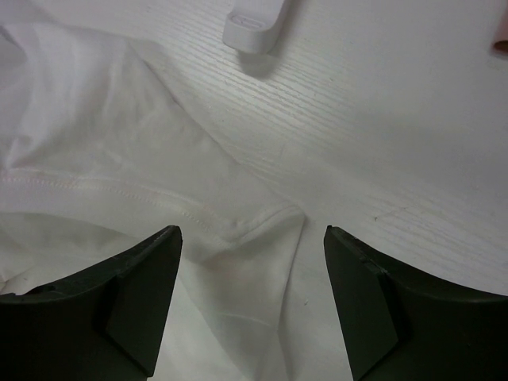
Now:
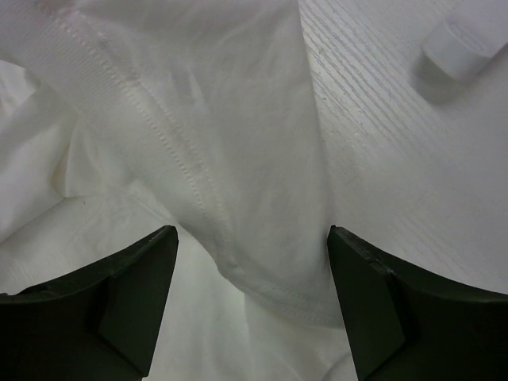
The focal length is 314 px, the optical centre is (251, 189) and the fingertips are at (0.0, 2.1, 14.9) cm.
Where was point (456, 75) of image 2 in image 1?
[253, 50]
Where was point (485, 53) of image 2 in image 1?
[264, 28]
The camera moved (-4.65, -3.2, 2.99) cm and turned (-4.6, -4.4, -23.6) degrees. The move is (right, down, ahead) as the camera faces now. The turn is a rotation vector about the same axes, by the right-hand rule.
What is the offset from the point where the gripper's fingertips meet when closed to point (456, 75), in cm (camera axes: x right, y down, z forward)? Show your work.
Same point in image 1: (253, 50)
Lens distortion: small
Corrected for the turn = (253, 50) rotated by (4.6, 4.4, 23.6) degrees = (341, 36)
Parallax in x = 341 - 456 = -115 px
Pixels from centre = 341 - 251 = 90 px
Depth = (focal length × move right - pixels from centre × move ahead) / parallax = (314 × (-4.65) - 90 × 2.99) / (-115) = (-1460.1 - 269.1) / (-115) = -1729.2 / (-115) = 15.0 cm
Right of the camera ≈ 10.0 cm
Down from the camera ≈ -5.5 cm
Offset = (right, down, depth) - fingertips = (10.0, -5.5, 15.0) - (0.0, 2.1, 14.9) = (10.0, -7.6, 0.1) cm
If I closed now, would that point be between the fingertips? no
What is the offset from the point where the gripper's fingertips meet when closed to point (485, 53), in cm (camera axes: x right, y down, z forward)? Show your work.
Same point in image 1: (264, 28)
Lens distortion: small
Corrected for the turn = (264, 28) rotated by (4.6, 4.4, 23.6) degrees = (361, 18)
Parallax in x = 361 - 485 = -124 px
Pixels from centre = 361 - 251 = 110 px
Depth = (focal length × move right - pixels from centre × move ahead) / parallax = (314 × (-4.65) - 110 × 2.99) / (-124) = (-1460.1 - 328.9) / (-124) = -1789 / (-124) = 14.4 cm
Right of the camera ≈ 10.9 cm
Down from the camera ≈ -6.3 cm
Offset = (right, down, depth) - fingertips = (10.9, -6.3, 14.4) - (0.0, 2.1, 14.9) = (10.9, -8.4, -0.5) cm
If I closed now, would that point be between the fingertips? no
